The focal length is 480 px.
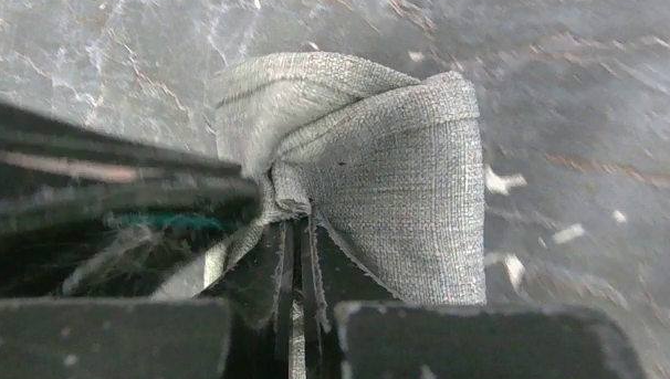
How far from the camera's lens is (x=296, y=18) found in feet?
0.545

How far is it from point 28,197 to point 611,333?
7.2 centimetres

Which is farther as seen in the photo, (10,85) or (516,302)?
(10,85)

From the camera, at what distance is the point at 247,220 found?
11.9 centimetres

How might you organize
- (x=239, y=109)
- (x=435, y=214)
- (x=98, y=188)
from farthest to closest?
(x=239, y=109)
(x=435, y=214)
(x=98, y=188)

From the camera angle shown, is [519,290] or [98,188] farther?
[519,290]

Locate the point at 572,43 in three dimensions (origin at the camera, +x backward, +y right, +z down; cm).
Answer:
(-13.6, 6.7, -4.1)

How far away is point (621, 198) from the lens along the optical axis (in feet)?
0.432

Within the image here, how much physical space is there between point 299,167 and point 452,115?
0.049m

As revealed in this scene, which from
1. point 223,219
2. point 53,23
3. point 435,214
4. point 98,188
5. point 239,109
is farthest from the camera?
point 53,23

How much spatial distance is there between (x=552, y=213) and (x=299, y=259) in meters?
0.077

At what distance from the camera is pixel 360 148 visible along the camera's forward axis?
14.3 centimetres

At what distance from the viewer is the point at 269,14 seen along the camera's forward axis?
17.0 cm

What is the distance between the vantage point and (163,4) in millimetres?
187

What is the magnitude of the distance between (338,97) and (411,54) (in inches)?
1.11

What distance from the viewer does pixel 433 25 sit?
0.150 m

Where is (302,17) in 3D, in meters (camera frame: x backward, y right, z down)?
(-0.165, -0.012, -0.061)

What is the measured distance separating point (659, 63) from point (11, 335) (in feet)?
0.498

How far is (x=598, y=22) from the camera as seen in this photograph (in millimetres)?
134

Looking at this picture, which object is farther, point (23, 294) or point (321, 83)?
point (321, 83)

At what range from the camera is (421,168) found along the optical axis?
0.138m

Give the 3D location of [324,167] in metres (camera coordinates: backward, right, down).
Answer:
(-0.148, -0.003, -0.007)

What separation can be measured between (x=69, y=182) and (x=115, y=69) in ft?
0.456
